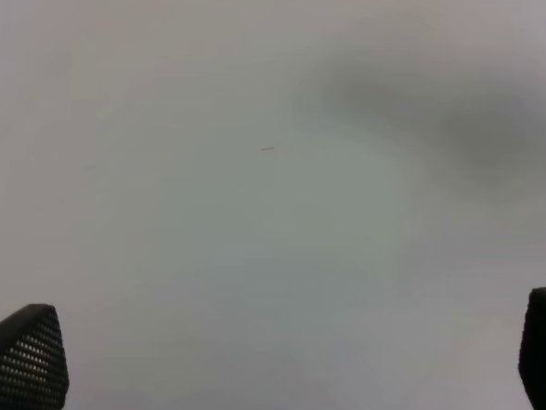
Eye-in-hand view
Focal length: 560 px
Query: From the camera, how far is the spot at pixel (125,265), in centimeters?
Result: 41.1 cm.
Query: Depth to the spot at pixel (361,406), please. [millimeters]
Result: 351 mm.
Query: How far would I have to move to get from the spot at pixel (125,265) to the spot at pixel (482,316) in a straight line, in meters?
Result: 0.249 m.
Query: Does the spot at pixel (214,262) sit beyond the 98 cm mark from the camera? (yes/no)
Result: No.
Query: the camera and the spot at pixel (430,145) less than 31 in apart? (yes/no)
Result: Yes.
